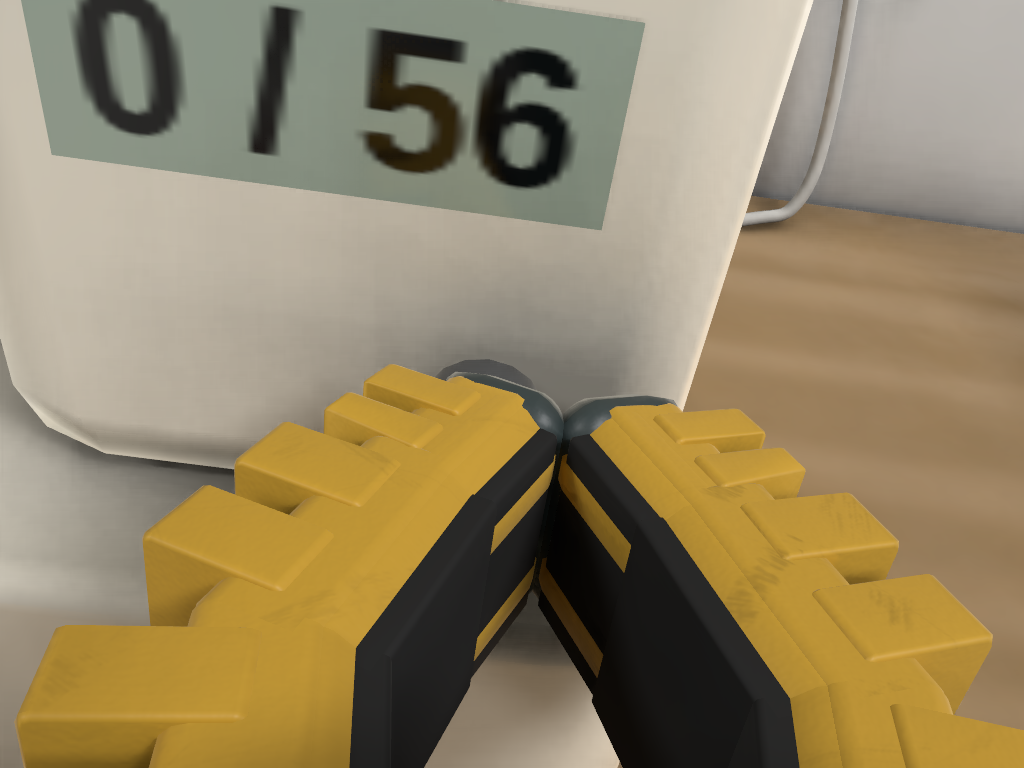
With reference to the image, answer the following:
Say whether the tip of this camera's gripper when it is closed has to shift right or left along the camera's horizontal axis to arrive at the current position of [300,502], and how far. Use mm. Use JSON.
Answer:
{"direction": "left", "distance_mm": 26}

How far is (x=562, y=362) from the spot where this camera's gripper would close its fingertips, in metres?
0.025

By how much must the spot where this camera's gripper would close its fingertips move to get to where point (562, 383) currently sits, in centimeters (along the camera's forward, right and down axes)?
(1.4, 0.3, -1.9)

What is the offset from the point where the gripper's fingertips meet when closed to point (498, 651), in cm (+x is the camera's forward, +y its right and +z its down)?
(2.3, -0.7, 2.3)

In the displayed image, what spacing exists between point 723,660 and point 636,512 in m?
0.021

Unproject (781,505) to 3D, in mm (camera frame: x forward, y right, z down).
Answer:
(97, 29, 13)

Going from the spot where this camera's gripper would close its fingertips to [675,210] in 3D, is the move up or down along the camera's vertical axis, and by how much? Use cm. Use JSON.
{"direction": "up", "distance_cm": 4.1}

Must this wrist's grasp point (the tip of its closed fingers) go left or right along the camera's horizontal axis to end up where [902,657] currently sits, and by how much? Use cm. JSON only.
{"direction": "right", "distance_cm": 3.0}

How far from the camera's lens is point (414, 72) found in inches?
4.09

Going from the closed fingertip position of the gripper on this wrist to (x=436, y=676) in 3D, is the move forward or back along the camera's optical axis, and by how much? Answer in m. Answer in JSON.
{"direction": "back", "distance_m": 0.025}

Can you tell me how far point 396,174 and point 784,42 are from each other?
0.161 feet

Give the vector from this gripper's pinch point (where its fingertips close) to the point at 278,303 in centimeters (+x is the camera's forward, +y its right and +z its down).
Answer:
(0.8, -3.7, -3.0)

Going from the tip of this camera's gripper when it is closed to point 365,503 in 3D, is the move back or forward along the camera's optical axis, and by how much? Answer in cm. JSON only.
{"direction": "back", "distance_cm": 2.8}

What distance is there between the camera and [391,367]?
0.113 m

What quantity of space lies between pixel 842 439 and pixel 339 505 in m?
0.252

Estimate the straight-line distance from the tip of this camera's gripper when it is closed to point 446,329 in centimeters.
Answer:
3.1

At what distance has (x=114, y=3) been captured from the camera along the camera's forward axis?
101 millimetres

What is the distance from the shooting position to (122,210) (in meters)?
0.117

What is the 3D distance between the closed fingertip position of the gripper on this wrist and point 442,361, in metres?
0.029

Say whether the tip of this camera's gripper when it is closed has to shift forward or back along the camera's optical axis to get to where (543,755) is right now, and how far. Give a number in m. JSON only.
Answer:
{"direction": "forward", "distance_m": 0.040}
